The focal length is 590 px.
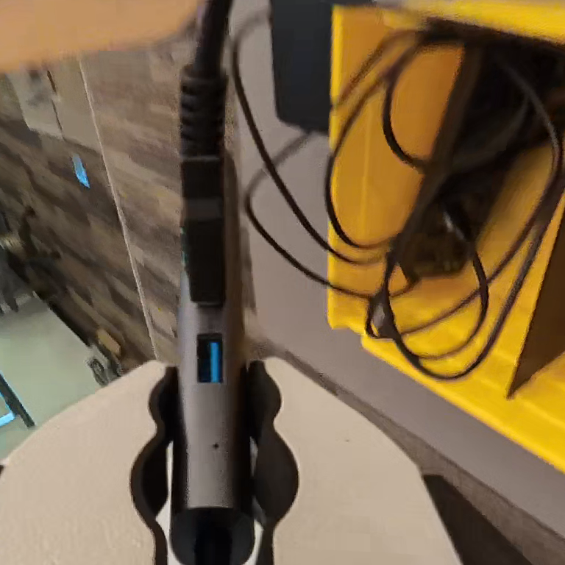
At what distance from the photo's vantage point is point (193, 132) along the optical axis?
11.3cm

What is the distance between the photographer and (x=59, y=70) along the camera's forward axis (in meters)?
2.942

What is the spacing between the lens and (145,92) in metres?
2.387

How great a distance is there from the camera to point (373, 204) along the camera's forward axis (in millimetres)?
445

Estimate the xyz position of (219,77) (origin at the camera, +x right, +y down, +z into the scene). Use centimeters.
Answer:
(-1.3, -3.6, 12.1)

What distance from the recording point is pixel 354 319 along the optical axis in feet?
1.556

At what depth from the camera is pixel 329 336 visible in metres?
0.666

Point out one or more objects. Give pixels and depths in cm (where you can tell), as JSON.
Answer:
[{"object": "grey USB hub", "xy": [210, 454], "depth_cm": 10.3}, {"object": "black USB cable", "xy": [217, 7]}]

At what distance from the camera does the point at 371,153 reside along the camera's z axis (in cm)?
42.7

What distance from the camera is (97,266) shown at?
380.9 centimetres
